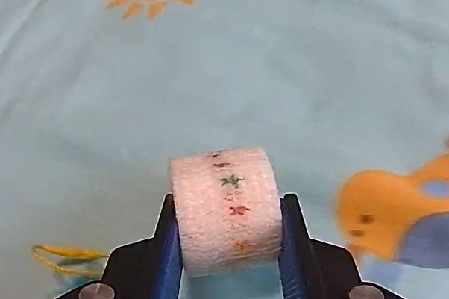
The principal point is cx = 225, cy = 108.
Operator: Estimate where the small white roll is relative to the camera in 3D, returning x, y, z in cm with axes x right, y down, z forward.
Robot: (0.0, 2.4, 11.5)
